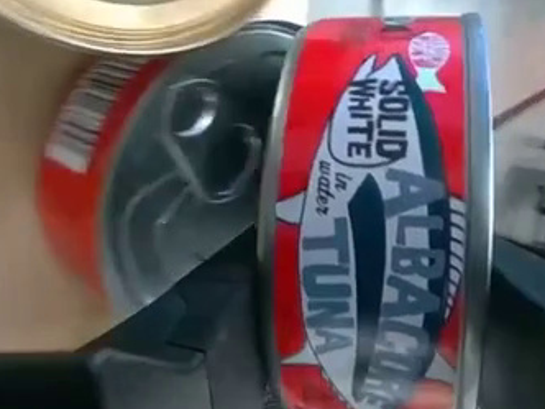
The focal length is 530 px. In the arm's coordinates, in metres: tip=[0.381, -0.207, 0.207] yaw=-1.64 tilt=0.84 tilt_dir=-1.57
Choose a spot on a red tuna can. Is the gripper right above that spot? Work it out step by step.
Red tuna can: pixel (381, 215)
Going straight down, the gripper lands at: (264, 199)
Error right in the image ≈ -0.020 m (measured in the arm's xy plane; from this camera angle, the point appears right of the landing spot)
Error up in the image ≈ 0.018 m (measured in the arm's xy plane; from this camera angle, the point appears below the landing spot)
Image right, in the arm's axes = (cos(yaw), sin(yaw)) = (cos(-1.64), sin(-1.64)) = (-0.069, -0.998)
Image up, in the arm's axes = (-sin(yaw), cos(yaw)) = (0.998, -0.069)
Move = error right × image right + error up × image up = -0.020 × (-0.069, -0.998) + 0.018 × (0.998, -0.069) = (0.019, 0.019) m
Goal = tip + move = (0.381, -0.207) + (0.019, 0.019) = (0.400, -0.188) m
Length of the move = √(0.019² + 0.019²) = 0.027 m
Lined up (within 0.02 m)? 0.027 ≥ 0.02, so no
